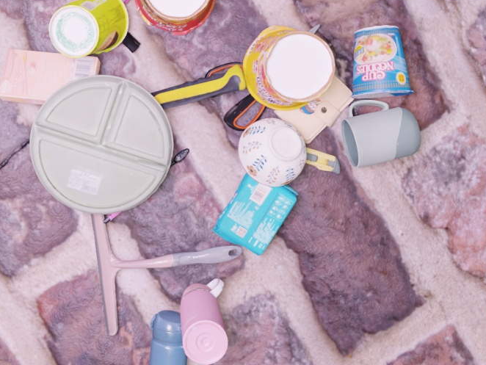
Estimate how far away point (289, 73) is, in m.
1.01
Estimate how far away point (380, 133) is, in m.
1.07
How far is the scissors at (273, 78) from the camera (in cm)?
113.3
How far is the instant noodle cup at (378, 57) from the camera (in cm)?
109.8
